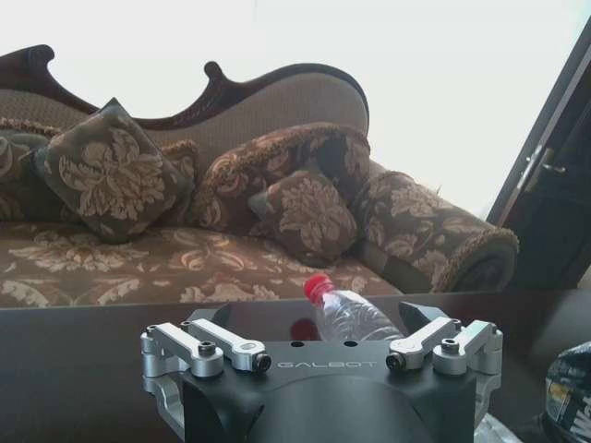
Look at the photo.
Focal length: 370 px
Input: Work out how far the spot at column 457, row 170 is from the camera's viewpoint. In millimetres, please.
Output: 2264 mm.
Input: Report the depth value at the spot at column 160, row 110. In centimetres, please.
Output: 142 cm.
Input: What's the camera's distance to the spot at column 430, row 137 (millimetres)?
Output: 2020 mm.
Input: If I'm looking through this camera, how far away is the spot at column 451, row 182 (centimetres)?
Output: 230 cm.
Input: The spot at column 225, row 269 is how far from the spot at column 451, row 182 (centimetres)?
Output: 176 cm.
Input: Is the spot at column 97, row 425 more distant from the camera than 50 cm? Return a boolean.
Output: False
